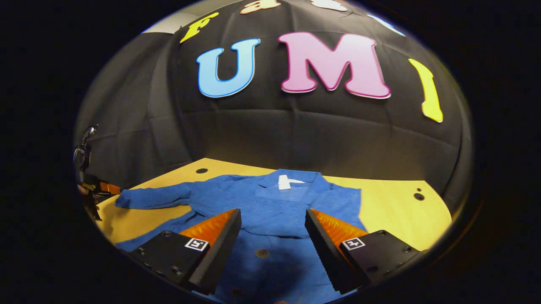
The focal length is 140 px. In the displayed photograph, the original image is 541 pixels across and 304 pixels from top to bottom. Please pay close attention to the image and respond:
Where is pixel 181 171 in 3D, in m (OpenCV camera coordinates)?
(-0.394, 0.081, 0.492)

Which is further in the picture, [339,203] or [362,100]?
[362,100]

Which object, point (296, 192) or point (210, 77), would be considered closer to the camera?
point (296, 192)

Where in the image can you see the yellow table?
(392, 211)

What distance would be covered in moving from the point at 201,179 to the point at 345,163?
0.511 metres

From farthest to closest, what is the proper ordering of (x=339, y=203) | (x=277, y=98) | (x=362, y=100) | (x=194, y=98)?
1. (x=194, y=98)
2. (x=277, y=98)
3. (x=362, y=100)
4. (x=339, y=203)

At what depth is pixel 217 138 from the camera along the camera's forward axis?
1.861ft

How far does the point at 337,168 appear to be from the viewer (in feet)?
1.447

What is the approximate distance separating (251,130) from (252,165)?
175 mm

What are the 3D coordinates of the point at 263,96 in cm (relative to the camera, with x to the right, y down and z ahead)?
(-2.8, -23.0, 42.2)

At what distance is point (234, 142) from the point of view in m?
0.547

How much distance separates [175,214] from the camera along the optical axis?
232mm

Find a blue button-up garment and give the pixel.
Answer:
[274, 198]

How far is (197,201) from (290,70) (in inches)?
19.96

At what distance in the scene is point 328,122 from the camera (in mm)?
388

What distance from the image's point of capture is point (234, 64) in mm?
388

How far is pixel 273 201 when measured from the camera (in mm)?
311

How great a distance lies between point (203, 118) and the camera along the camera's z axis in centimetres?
53.7

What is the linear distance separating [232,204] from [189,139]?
49.6 centimetres
